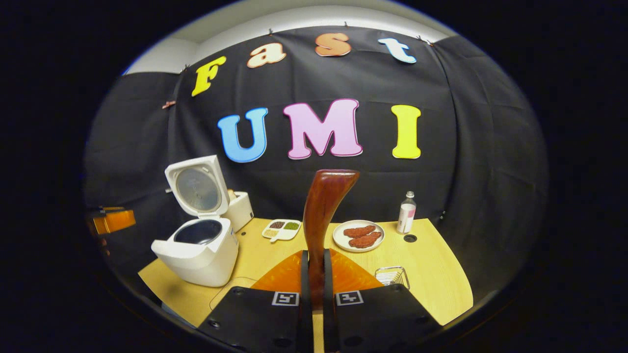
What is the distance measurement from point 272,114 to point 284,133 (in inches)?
5.04

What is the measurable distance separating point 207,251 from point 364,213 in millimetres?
708

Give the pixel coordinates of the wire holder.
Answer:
[392, 275]

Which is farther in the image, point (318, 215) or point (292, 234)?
point (292, 234)

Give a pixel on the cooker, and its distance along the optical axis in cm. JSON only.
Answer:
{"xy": [196, 255], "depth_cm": 24.9}

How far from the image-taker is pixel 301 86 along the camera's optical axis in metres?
0.643

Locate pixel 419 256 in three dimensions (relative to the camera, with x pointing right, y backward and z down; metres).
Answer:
(0.343, -0.371, 0.283)

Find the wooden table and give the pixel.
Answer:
(441, 279)

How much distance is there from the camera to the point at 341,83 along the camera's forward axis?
24.44 inches

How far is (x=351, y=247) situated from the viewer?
50.2 centimetres

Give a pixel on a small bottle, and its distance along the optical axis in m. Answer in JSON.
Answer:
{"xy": [406, 212], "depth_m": 0.500}

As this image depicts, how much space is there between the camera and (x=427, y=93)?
0.573 metres

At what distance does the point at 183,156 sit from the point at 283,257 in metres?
0.884

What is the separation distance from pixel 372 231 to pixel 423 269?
0.936 ft

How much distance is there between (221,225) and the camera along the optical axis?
0.452 metres

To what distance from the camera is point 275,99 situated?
673 mm

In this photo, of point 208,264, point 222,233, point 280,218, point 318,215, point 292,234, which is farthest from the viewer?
point 280,218

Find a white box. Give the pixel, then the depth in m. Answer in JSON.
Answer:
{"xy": [241, 210], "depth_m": 0.697}

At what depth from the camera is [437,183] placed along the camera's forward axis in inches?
26.90

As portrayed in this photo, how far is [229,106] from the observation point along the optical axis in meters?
0.691

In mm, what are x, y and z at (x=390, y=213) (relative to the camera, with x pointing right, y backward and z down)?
(399, -748, 195)

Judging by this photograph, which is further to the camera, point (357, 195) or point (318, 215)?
point (357, 195)
